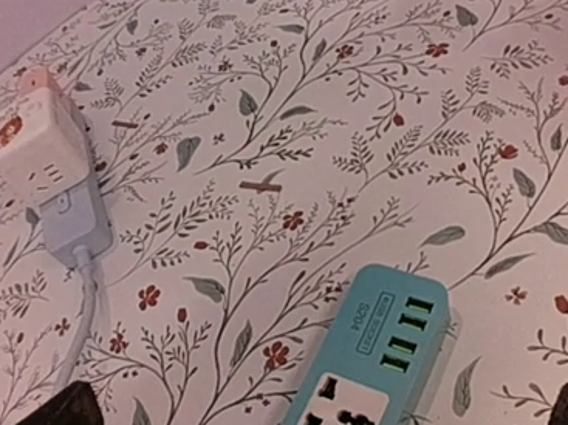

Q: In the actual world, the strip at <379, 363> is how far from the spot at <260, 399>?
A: 74 millimetres.
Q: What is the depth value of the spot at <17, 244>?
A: 393 millimetres.
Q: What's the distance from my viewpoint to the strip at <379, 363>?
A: 234 millimetres.
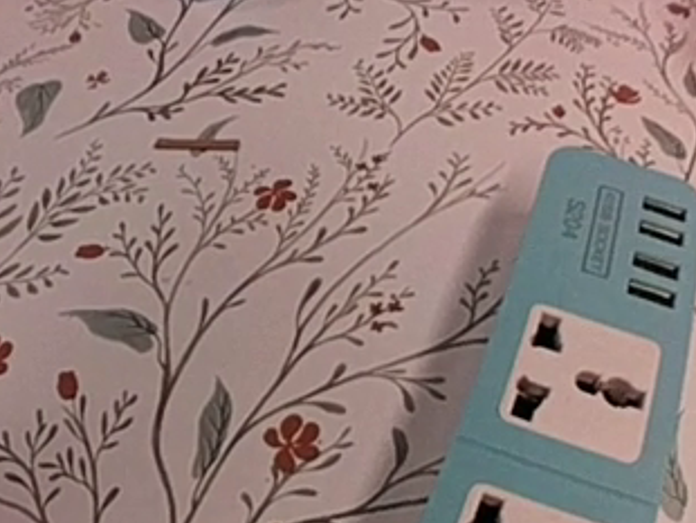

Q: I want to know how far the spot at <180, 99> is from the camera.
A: 281 millimetres.
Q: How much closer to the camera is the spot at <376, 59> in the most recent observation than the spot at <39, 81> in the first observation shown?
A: 98 millimetres.
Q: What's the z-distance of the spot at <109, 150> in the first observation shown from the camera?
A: 425 millimetres.
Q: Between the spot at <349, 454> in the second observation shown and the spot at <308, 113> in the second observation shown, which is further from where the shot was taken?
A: The spot at <308, 113> in the second observation shown.
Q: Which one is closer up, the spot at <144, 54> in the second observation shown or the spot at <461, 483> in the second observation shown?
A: The spot at <461, 483> in the second observation shown.
